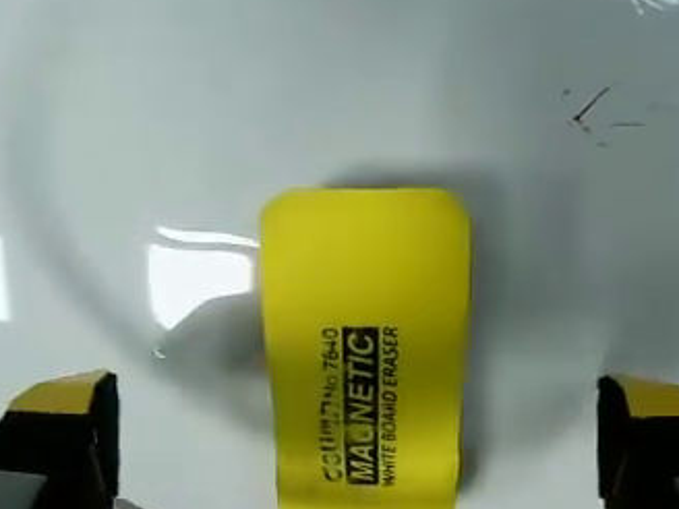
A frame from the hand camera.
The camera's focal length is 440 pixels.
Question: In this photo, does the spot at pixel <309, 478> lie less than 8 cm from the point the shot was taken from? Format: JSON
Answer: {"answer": false}

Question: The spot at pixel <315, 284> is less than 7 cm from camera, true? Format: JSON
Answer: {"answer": false}

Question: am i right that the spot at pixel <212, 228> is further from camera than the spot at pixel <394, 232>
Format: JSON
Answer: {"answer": true}

